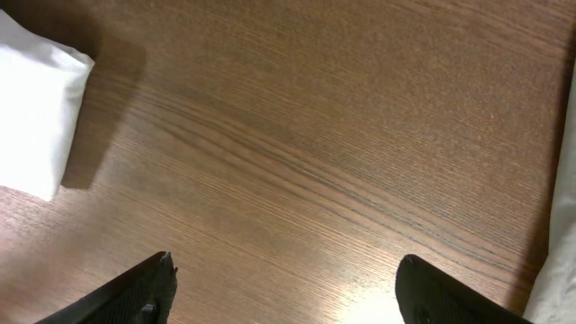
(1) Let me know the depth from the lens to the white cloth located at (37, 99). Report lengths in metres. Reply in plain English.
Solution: The white cloth located at (37, 99) lies at roughly 0.239m from the camera.
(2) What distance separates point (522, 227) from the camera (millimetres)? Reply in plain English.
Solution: Point (522, 227) is at a depth of 239mm.
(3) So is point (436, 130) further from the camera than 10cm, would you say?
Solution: yes
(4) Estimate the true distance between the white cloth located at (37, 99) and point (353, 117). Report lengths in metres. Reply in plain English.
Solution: In the real scene, the white cloth located at (37, 99) and point (353, 117) are separated by 0.261m, point to point.
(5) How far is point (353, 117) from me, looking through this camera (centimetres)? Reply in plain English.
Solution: Relative to the camera, point (353, 117) sits at a depth of 24.1cm.
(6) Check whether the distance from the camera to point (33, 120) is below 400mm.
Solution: yes
